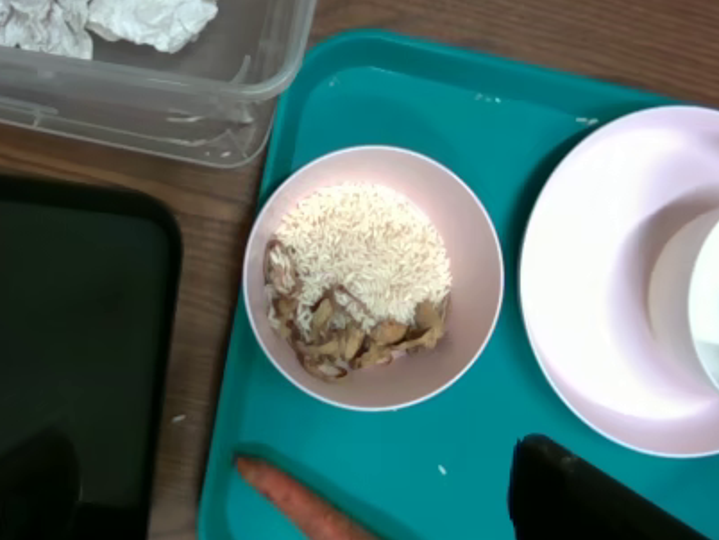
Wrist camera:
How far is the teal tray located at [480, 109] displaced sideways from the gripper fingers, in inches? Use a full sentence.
The side-to-side move that centers the gripper on the teal tray located at [480, 109] is 4.0 inches to the right.
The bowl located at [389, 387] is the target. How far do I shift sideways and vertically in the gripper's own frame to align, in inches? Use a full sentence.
To line the gripper up with the bowl located at [389, 387] in its own frame, it should move 1.7 inches to the right and 4.3 inches down.
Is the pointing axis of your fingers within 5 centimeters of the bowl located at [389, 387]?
no
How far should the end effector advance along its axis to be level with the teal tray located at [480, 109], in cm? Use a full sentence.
The along-axis distance from the fingertips to the teal tray located at [480, 109] works out to 25.0 centimeters.
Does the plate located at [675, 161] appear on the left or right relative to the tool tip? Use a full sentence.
In this image, the plate located at [675, 161] sits on the gripper's right.
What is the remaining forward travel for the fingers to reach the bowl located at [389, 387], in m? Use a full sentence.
The bowl located at [389, 387] lies ahead of the gripper tips, along the gripper axis, by 0.151 meters.
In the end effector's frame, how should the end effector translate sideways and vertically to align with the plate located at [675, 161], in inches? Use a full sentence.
Aligning the claw with the plate located at [675, 161] in the gripper frame takes 8.4 inches to the right and 1.0 inches down.
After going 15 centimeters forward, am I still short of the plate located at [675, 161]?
yes
